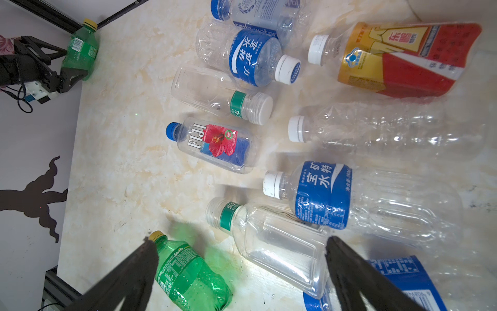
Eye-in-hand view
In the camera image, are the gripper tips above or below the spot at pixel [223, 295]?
Above.
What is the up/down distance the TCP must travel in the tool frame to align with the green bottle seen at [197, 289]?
Down 17.8 cm.
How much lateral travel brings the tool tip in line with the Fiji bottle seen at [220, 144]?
Left 2.7 cm.
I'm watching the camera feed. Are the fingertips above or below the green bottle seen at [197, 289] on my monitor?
Above.
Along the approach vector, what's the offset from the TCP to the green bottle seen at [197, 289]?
6.8 cm.
